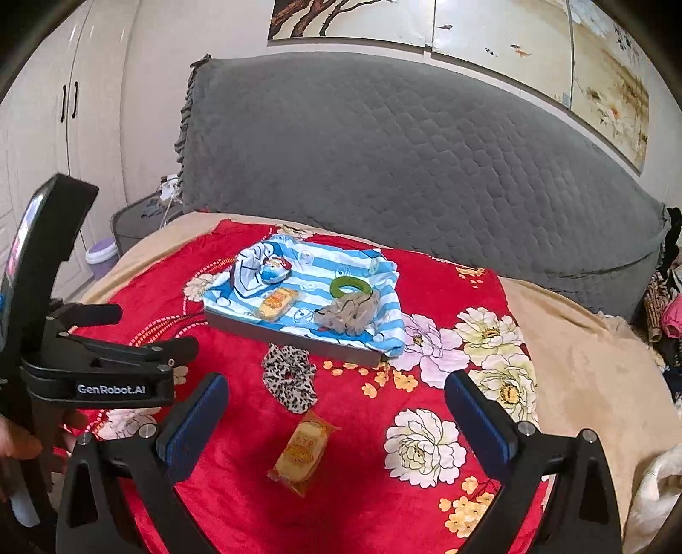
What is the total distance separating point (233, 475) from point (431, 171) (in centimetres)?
79.7

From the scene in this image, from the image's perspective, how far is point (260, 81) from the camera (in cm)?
59.2

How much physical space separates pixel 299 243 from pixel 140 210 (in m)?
0.892

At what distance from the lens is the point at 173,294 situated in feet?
1.444

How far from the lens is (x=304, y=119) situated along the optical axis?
0.641 meters

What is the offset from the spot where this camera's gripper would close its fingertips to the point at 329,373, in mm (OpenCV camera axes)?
(-14, 74, 239)

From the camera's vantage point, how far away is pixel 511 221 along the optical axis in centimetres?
65.3

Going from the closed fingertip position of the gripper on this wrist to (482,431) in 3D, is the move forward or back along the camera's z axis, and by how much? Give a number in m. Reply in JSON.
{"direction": "back", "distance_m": 0.056}

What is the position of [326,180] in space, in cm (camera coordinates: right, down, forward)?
(-3.7, -34.7, 72.2)

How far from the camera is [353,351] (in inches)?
14.90

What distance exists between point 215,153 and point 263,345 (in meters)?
0.715

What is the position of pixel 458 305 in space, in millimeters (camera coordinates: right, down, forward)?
(246, 16, 501)

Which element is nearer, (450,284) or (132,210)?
(450,284)

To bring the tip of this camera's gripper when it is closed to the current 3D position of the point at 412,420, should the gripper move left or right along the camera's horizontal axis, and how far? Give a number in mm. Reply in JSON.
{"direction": "right", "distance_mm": 94}

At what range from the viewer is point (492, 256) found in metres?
0.716

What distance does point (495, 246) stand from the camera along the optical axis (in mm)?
700

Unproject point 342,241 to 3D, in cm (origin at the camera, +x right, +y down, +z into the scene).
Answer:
(1.1, -14.9, 68.9)

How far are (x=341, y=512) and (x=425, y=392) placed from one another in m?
0.198

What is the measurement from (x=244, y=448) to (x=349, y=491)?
13.2 cm

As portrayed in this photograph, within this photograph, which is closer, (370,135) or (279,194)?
(370,135)

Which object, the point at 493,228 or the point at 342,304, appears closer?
the point at 342,304

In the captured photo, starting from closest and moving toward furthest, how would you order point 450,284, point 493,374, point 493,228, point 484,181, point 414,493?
point 414,493 → point 493,374 → point 450,284 → point 484,181 → point 493,228

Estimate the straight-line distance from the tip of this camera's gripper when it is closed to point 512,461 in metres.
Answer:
0.092

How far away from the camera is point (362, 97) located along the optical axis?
0.585m

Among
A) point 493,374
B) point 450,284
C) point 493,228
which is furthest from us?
point 493,228

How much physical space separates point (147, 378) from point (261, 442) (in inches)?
8.90

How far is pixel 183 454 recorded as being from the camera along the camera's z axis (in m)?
0.063
